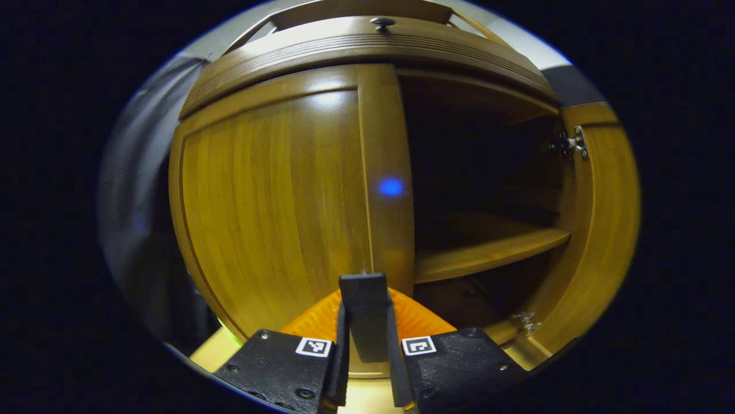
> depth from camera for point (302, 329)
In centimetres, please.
7.5 cm
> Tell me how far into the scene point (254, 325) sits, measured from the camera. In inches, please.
6.4 in
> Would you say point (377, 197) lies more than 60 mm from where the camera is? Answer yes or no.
yes
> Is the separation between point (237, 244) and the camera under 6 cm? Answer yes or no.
no
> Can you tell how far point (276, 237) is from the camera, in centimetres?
13.6 cm
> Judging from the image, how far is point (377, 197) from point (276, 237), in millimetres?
89 mm
